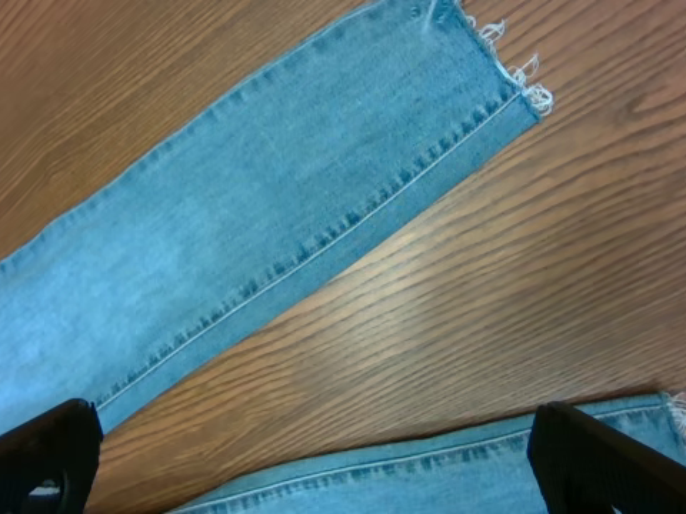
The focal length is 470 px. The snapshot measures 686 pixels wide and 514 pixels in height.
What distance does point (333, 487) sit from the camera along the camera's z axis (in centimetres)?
34.8

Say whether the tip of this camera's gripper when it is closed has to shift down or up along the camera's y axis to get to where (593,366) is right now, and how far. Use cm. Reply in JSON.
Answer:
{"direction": "down", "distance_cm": 3.4}

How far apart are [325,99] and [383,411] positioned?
228 millimetres

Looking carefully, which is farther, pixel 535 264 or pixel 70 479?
pixel 535 264

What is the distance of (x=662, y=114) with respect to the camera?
0.281 metres

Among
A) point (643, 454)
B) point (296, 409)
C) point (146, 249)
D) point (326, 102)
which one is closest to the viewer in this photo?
point (643, 454)

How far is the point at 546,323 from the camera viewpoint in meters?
0.305

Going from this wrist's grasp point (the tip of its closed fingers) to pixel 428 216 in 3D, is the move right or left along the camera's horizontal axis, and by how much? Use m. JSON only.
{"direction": "right", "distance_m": 0.063}

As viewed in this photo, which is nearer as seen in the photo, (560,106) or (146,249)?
(560,106)

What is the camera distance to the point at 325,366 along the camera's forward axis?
345 millimetres

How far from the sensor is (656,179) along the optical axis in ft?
0.931

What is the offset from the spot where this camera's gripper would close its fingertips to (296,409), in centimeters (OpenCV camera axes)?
(-3.0, 8.2, 25.9)

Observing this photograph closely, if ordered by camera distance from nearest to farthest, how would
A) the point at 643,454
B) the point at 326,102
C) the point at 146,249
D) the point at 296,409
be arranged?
the point at 643,454 < the point at 326,102 < the point at 296,409 < the point at 146,249

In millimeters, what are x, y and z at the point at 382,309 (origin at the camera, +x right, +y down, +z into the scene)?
(27, 37, 331)

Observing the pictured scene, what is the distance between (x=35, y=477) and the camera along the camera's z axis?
0.071m

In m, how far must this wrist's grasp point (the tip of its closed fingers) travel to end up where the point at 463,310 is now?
0.239

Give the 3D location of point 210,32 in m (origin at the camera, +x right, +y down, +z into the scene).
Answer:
(-0.102, -0.173, 0.348)

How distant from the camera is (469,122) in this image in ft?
1.007

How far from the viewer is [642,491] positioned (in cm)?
6.7

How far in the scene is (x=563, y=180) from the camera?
296 millimetres

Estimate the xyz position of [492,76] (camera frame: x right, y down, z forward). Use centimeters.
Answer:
(9.5, -11.6, 30.1)

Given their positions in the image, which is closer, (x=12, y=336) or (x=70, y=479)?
(x=70, y=479)

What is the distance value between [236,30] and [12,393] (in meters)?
0.396

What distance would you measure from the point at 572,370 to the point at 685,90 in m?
0.178

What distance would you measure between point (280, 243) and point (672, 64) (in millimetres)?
267

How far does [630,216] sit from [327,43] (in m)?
0.226

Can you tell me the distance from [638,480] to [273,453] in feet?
1.092
